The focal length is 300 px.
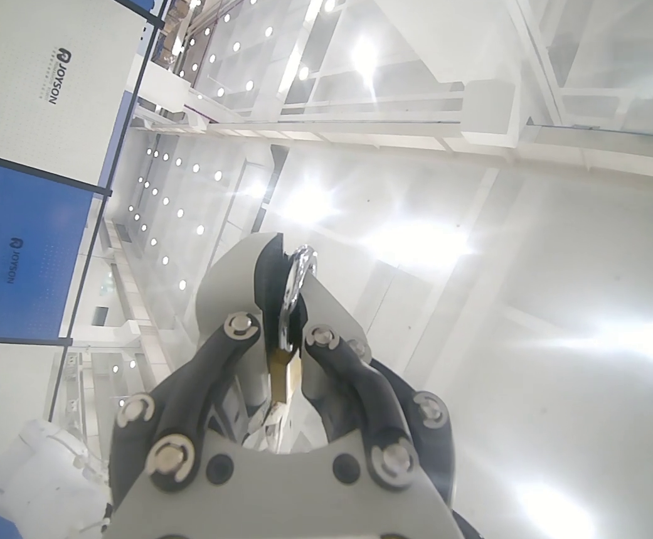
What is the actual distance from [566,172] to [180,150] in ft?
37.257

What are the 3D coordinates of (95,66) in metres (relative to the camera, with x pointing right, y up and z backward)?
(-1.708, 1.519, -1.918)

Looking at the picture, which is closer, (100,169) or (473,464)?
(100,169)

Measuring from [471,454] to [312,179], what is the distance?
21.260 ft

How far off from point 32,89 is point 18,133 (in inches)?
13.10

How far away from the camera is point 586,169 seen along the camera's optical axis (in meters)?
4.230

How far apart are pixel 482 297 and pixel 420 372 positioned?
1635 millimetres

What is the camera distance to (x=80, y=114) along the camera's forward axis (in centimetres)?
198.3

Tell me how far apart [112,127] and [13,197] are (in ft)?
3.032

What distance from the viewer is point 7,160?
1.797 meters

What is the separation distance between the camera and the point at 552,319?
454.3cm

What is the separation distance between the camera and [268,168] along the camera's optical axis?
8.887m

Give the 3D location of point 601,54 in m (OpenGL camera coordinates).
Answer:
(3.369, 2.607, -3.580)

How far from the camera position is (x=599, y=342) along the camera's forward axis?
13.493 feet

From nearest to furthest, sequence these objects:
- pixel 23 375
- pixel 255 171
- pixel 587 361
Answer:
pixel 23 375 < pixel 587 361 < pixel 255 171

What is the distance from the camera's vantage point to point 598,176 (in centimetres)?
425.5

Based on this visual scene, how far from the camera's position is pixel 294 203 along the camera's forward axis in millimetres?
7996

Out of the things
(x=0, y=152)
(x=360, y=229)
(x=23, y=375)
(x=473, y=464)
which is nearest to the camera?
(x=0, y=152)

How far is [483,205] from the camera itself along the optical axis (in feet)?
17.205

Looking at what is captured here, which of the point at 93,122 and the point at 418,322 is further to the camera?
the point at 418,322

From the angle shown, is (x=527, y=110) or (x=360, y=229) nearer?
(x=527, y=110)

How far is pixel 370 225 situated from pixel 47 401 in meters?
5.813

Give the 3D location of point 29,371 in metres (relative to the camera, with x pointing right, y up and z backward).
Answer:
(-2.693, -0.945, -2.330)
